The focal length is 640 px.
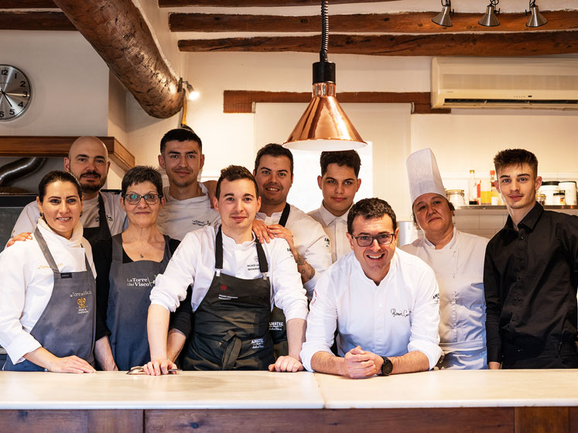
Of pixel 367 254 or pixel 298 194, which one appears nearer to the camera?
pixel 367 254

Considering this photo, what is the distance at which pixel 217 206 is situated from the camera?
113 inches

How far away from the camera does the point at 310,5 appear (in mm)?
4663

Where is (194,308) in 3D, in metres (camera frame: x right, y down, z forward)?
(-0.41, 0.39, 2.76)

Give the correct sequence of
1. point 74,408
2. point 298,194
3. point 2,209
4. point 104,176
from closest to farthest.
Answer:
1. point 74,408
2. point 104,176
3. point 2,209
4. point 298,194

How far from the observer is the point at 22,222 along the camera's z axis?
3194mm

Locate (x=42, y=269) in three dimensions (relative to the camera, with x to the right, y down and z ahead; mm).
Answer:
(-1022, 220, 2659)

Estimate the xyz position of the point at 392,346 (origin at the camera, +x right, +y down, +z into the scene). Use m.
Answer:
(0.42, 0.52, 2.59)

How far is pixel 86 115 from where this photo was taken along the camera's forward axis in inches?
179

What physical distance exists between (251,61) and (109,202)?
2.41 m

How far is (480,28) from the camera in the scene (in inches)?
187

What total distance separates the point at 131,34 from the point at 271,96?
7.03 feet

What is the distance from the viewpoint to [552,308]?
270 centimetres

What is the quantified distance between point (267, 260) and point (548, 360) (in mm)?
1250

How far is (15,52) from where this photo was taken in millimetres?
4558

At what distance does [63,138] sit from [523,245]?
3.10 m

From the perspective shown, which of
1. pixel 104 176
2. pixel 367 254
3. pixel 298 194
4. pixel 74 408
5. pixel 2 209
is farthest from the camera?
pixel 298 194

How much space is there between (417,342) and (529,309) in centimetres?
60

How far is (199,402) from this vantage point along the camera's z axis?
181 cm

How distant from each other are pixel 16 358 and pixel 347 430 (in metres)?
1.44

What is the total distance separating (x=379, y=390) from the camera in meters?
1.98

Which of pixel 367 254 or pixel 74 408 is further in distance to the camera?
pixel 367 254
